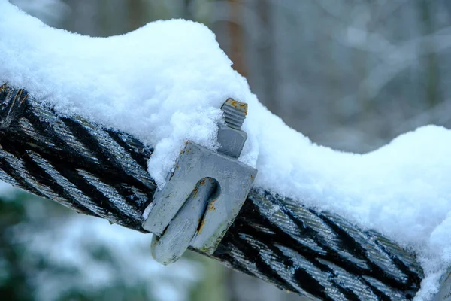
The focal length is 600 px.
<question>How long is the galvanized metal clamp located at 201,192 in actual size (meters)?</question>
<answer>0.13 metres</answer>
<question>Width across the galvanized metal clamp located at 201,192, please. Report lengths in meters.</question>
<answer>0.05 metres</answer>
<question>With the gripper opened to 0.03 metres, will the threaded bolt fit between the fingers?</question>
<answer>yep</answer>
